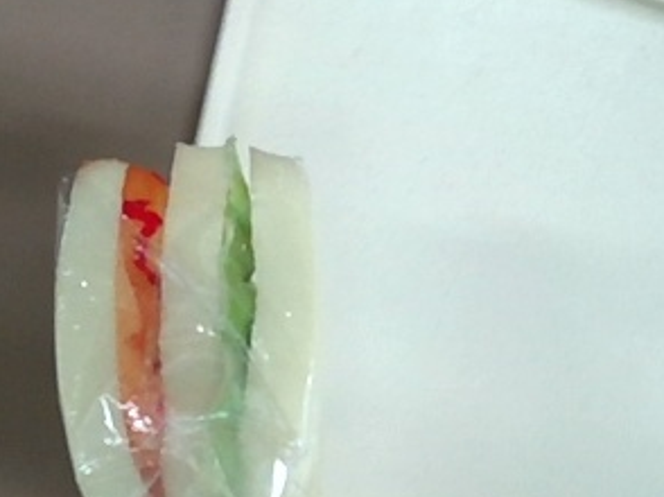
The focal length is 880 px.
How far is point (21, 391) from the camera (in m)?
0.353
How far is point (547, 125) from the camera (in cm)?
34.5
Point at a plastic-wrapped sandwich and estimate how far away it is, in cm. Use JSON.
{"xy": [184, 276], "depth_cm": 15.0}
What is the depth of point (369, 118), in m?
0.339
